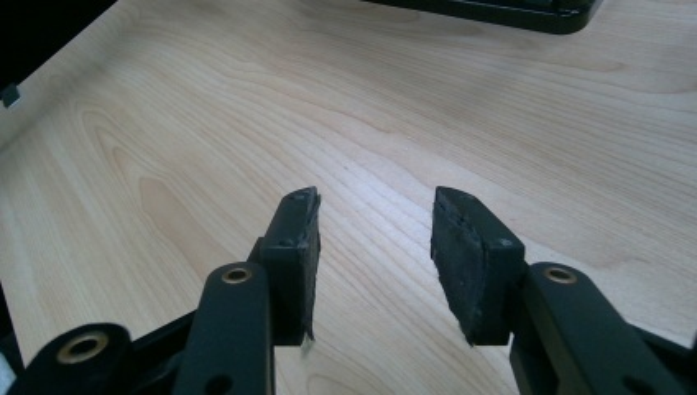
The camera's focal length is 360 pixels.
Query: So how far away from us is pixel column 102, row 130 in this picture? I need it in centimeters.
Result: 32.7 centimeters
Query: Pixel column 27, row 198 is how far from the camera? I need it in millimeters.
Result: 314 millimeters
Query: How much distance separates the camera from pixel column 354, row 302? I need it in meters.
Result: 0.175 meters
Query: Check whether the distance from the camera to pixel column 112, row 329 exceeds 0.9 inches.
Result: yes
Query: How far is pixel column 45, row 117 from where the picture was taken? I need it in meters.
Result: 0.376 meters
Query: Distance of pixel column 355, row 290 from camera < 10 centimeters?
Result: no
